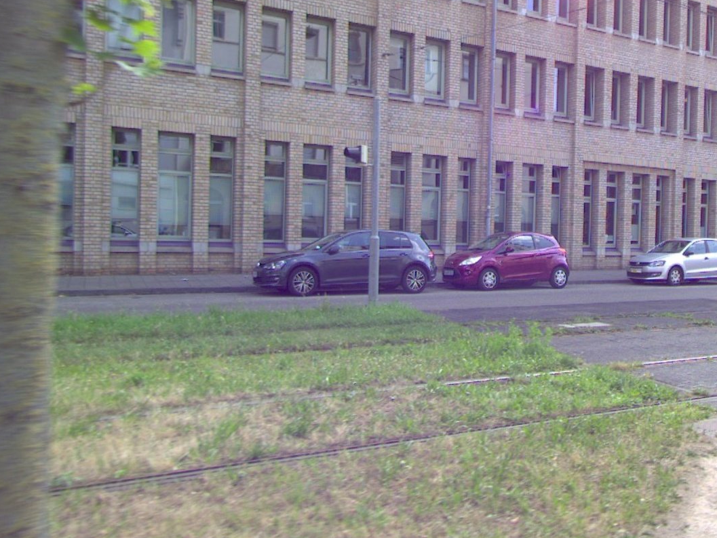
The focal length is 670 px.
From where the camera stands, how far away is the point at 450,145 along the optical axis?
21.0 meters

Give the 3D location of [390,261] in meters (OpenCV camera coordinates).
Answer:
(0.77, -0.17, 15.48)

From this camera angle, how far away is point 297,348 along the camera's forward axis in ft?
25.7

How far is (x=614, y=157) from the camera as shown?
23.4m

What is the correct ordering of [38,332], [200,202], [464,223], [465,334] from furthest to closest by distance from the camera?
[464,223]
[200,202]
[38,332]
[465,334]

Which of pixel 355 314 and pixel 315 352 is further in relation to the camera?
pixel 355 314

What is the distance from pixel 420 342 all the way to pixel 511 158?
1522cm

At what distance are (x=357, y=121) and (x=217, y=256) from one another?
545 centimetres

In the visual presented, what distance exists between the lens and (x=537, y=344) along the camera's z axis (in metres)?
7.51

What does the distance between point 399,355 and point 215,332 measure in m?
2.46

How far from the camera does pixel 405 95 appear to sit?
20.4 metres

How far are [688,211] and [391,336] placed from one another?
21.3 m

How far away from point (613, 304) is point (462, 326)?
4.54 meters

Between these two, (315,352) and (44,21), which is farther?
(315,352)

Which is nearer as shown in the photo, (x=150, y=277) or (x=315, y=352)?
(x=315, y=352)

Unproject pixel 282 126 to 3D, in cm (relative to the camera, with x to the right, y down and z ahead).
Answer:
(-205, -383, 1913)

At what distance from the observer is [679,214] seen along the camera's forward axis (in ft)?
83.2

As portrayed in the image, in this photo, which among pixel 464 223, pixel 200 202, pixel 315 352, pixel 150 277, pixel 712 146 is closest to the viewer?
pixel 315 352

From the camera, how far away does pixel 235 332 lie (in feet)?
28.6

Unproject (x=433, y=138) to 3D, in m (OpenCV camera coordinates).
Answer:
(2.36, -3.96, 20.81)

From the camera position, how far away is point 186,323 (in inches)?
369

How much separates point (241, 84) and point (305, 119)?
1917 mm

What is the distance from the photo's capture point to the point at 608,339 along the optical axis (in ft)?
27.4
